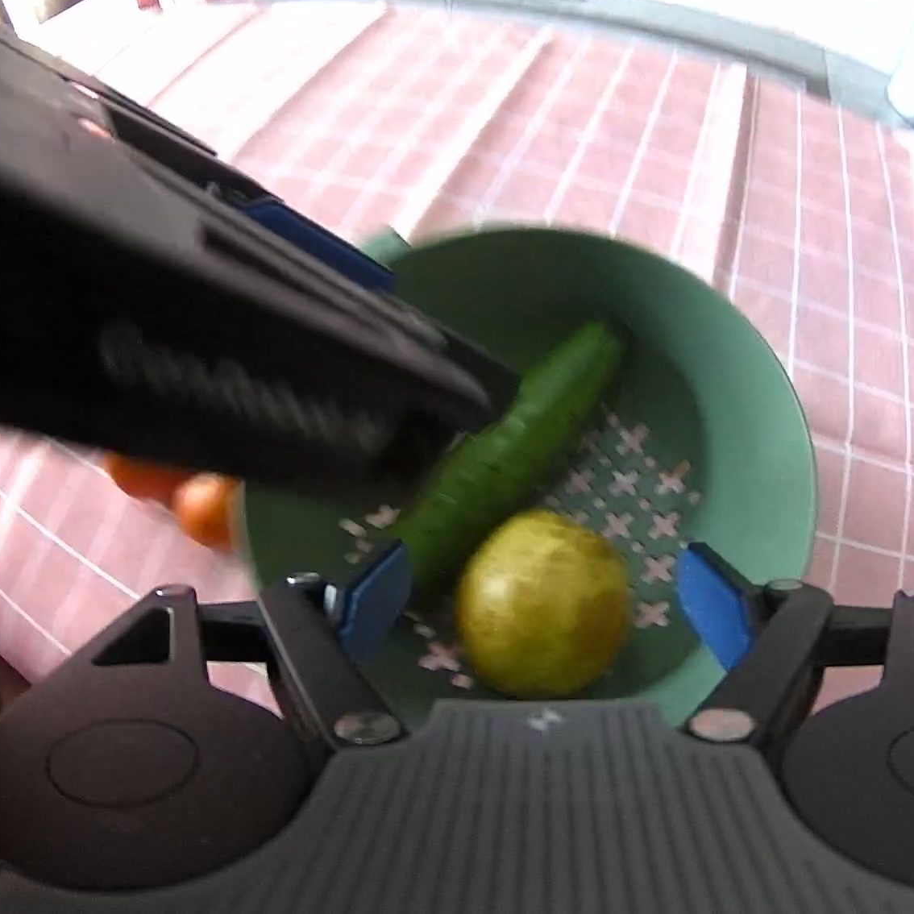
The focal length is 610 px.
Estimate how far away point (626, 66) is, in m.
0.438
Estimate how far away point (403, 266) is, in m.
0.228
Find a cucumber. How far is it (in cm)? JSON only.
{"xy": [485, 479], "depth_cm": 22.8}
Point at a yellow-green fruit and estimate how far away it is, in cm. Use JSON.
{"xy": [544, 596], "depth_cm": 19.0}
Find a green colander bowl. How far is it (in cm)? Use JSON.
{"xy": [700, 442], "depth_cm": 25.7}
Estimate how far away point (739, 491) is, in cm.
23.1
